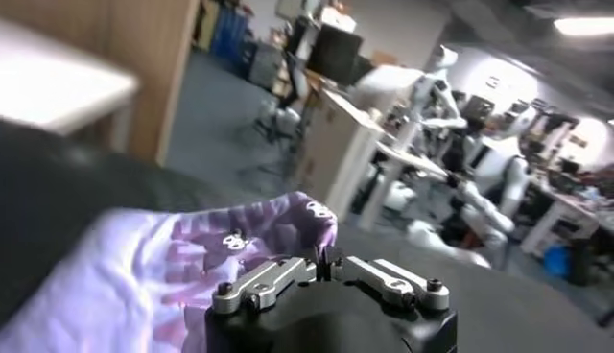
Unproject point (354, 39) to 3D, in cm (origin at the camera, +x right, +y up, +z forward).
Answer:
(30.5, 89.1, 203.4)

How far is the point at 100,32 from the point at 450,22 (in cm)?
662.3

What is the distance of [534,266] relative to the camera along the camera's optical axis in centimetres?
312.3

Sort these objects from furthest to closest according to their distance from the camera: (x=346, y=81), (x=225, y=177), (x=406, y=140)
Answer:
(x=225, y=177)
(x=346, y=81)
(x=406, y=140)

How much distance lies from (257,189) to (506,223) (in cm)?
161.4

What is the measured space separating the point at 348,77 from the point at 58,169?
1.881 m

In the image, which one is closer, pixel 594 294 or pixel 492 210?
pixel 492 210

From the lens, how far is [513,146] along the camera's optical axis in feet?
6.107

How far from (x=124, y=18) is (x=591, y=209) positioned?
4.005m

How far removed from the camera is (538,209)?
138.47 inches

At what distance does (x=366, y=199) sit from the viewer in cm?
258.7

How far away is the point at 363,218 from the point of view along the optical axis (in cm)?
170.8

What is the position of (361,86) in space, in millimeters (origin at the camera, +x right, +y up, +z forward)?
(484, 817, 2835)

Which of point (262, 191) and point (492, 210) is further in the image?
point (262, 191)

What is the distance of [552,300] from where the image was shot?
0.701 m

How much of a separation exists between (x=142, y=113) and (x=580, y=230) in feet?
13.174

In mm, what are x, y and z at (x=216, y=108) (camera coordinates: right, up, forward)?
(-1081, 816, 3739)

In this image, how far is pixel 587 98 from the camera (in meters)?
5.620

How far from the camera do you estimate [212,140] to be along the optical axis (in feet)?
9.364

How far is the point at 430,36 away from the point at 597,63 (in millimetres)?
2852

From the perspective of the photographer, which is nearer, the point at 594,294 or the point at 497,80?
the point at 594,294

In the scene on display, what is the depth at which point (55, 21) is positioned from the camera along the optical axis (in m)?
1.095

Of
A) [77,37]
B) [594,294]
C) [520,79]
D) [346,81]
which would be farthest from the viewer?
[520,79]
